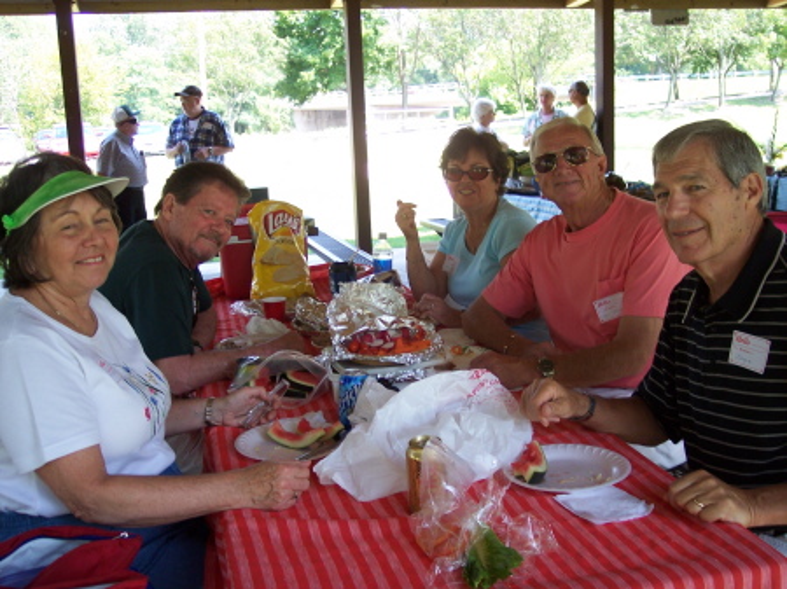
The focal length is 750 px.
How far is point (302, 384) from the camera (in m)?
2.068
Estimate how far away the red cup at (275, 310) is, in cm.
297.9
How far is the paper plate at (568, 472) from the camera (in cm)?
153.8
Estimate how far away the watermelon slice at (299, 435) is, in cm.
173.6
